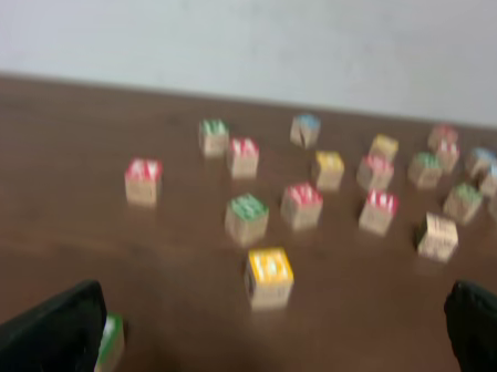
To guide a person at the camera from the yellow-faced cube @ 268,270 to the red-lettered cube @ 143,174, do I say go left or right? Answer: left
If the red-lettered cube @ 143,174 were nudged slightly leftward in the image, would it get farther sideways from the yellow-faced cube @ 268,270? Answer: yes
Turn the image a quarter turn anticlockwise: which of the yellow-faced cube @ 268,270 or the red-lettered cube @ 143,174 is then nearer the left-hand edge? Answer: the red-lettered cube
